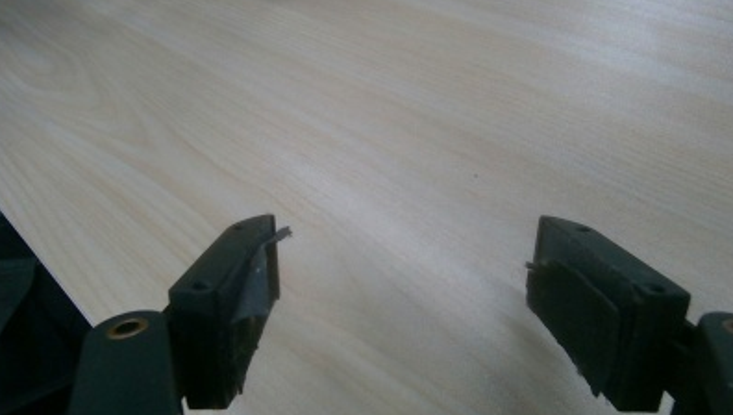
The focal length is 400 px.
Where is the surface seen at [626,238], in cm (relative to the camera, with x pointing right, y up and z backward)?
(8.0, -0.9, -12.3)

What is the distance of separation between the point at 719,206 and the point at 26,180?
0.905 feet

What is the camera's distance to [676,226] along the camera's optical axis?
12.2 centimetres

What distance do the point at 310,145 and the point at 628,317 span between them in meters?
0.129

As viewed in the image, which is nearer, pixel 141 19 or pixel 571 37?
pixel 571 37

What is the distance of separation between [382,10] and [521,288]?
0.498 feet

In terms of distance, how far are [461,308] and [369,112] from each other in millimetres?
89

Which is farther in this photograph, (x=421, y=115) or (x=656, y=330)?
(x=421, y=115)

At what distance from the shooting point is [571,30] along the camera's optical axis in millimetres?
171

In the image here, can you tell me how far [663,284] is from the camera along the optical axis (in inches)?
2.53

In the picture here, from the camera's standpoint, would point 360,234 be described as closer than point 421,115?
Yes

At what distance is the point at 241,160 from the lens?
0.555 ft

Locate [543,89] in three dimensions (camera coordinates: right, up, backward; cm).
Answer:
(6.9, 4.6, -15.8)

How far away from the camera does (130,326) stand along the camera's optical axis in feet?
0.206

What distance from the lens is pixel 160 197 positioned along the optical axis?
167 millimetres

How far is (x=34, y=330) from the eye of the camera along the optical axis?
148mm

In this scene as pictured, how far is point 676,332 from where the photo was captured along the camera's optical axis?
0.063 m

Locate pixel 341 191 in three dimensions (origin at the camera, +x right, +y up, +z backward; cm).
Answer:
(-0.9, 0.6, -15.2)

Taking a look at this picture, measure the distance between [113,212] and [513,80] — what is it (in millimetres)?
174

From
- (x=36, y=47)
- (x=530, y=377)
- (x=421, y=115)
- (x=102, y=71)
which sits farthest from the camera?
(x=36, y=47)

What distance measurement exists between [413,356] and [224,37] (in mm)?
188

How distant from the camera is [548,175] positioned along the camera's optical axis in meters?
0.139

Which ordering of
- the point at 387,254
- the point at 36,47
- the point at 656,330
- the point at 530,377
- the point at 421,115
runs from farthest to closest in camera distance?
the point at 36,47, the point at 421,115, the point at 387,254, the point at 530,377, the point at 656,330
